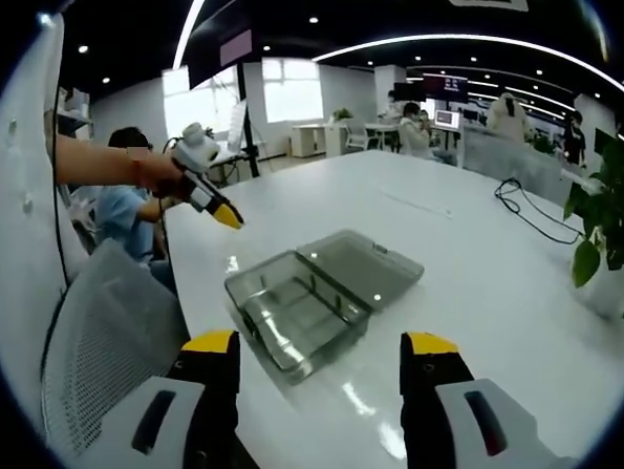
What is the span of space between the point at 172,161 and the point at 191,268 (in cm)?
20.5

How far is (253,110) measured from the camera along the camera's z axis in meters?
4.34

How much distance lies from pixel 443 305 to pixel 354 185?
0.52 meters

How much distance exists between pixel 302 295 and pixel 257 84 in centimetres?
534.4

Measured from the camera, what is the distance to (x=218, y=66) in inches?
27.80

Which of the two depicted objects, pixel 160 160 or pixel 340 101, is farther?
pixel 340 101

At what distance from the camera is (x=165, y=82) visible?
3110 millimetres

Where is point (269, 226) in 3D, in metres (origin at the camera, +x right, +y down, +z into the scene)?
(-0.099, -0.019, 0.506)

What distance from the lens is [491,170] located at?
81.5 centimetres

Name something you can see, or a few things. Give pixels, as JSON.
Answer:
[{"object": "mesh chair", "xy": [111, 326]}]

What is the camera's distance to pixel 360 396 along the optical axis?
174mm

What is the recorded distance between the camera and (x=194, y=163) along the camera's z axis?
31.5 centimetres

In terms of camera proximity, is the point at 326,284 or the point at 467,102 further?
the point at 467,102

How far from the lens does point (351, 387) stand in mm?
184

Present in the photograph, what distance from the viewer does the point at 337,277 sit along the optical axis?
29.3 cm

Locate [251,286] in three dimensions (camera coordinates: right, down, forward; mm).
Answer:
(-87, 75, 304)

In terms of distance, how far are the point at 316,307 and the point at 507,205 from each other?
0.64m

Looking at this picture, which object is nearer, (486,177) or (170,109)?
(486,177)
